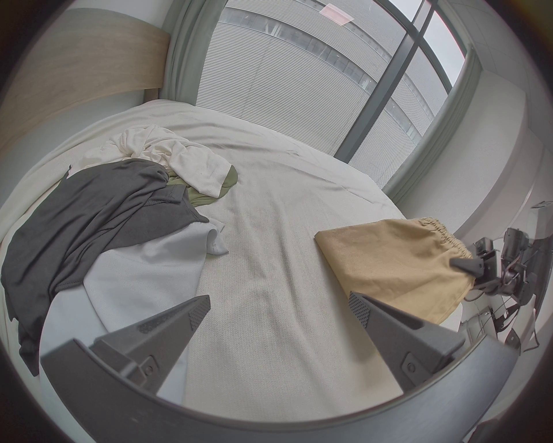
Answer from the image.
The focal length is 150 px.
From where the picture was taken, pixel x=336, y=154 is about 135 cm away.
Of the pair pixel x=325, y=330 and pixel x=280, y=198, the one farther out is pixel x=280, y=198.
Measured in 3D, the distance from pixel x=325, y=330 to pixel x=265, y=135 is 88 cm.
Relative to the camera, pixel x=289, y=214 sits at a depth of 33 cm.
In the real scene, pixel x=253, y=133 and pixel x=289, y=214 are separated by 59 cm, point to point.
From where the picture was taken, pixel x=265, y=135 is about 77 cm away.
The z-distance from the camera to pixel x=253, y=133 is 70 cm.
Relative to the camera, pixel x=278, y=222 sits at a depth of 30 cm.
